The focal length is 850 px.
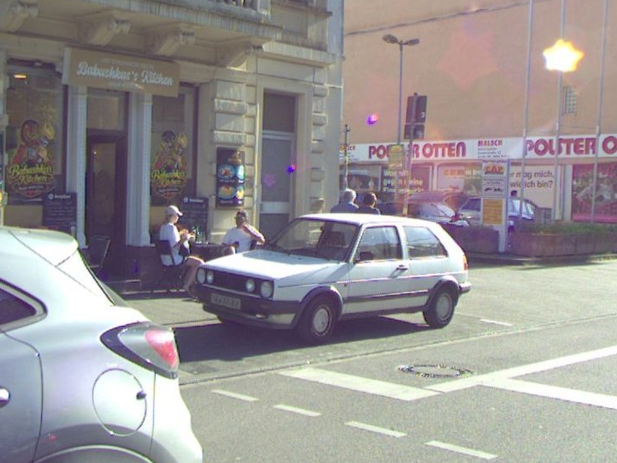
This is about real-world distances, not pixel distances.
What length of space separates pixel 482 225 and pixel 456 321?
11367 millimetres

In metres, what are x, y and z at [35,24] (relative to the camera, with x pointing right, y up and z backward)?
(-3.78, 2.76, -11.32)

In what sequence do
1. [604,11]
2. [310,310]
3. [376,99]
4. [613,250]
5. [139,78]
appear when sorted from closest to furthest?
[310,310] < [139,78] < [613,250] < [604,11] < [376,99]

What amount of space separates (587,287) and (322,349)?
31.2 feet

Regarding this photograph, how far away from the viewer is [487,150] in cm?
4540

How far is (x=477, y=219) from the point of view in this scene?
27487mm

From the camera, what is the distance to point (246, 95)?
47.8 ft

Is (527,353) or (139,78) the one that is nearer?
(527,353)

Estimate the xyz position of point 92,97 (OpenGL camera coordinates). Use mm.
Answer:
(-3881, 2305, -14842)

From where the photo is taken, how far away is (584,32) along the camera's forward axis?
136ft

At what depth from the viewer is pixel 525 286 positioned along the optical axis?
16677 millimetres

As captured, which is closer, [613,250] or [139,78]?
[139,78]

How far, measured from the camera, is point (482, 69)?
45555 mm

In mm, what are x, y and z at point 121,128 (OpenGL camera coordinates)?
(-2930, 1544, -12936)

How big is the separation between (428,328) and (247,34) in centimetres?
531

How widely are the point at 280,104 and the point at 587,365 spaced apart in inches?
315

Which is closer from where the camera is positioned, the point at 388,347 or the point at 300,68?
the point at 388,347

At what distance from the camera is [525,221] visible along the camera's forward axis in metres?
24.0

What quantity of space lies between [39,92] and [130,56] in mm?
3403

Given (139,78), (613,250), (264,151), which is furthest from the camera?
(613,250)

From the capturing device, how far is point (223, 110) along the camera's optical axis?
1396 centimetres

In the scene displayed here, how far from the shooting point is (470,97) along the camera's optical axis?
46.1 meters

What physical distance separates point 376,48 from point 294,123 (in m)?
36.6
